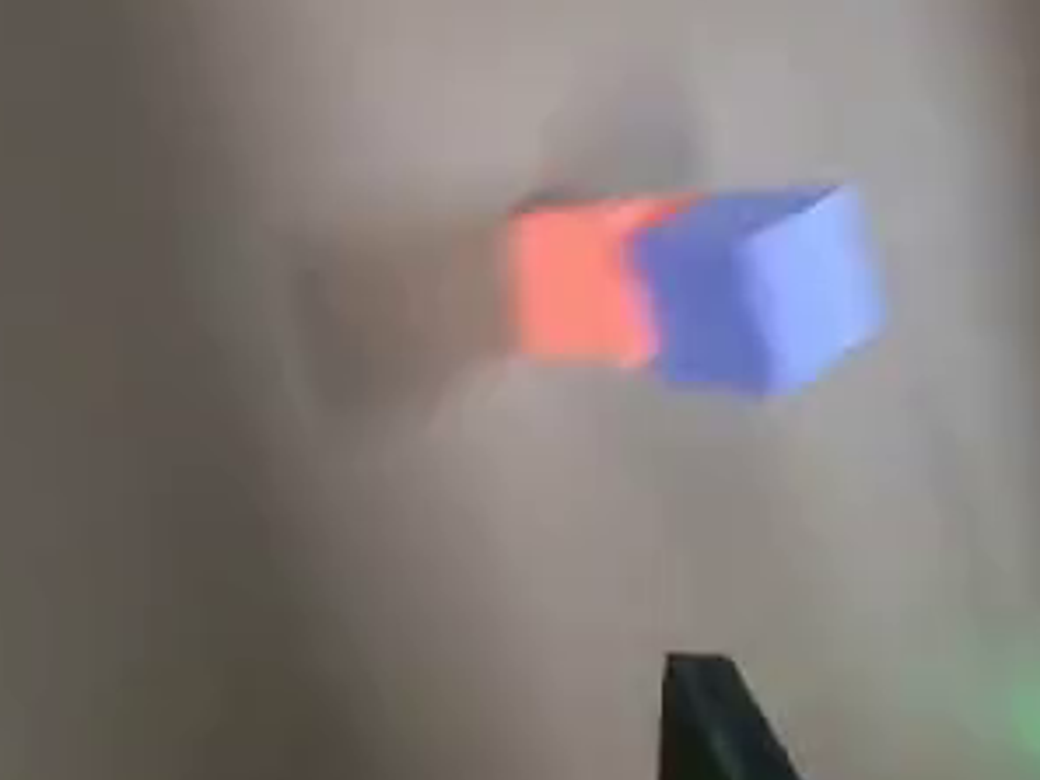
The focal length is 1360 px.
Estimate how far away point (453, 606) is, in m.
0.553
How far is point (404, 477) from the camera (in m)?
0.540
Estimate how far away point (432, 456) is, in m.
0.548
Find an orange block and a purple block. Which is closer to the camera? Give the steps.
Orange block: pixel (576, 292), depth ≈ 54.0 cm
Purple block: pixel (765, 292), depth ≈ 47.5 cm
Comparison: 47.5 < 54.0
Closer to the camera: purple block
